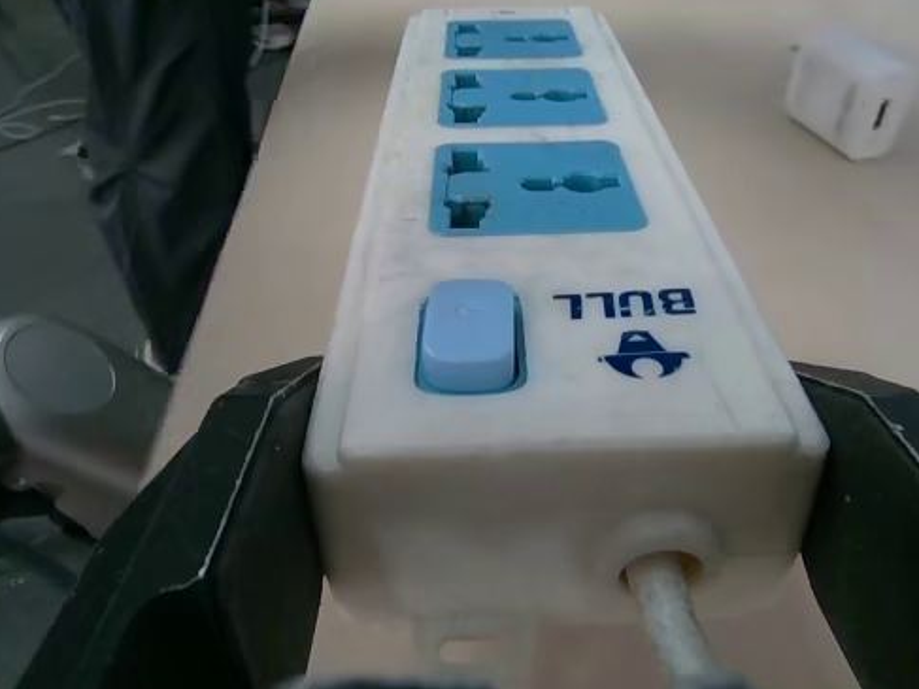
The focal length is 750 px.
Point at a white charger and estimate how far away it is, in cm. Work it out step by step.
Position in the image: (852, 95)
Opposite edges: (793, 65), (903, 124)
Size in the image = √((903 − 793)² + (124 − 65)²) = 125 px
True size ≈ 4.9 cm
Depth = focal length × true size ÷ size in the image = 750 × 4.9 ÷ 125 = 29.4 cm
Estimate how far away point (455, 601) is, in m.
0.09
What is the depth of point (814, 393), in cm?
8.1
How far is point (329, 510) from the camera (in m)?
0.08
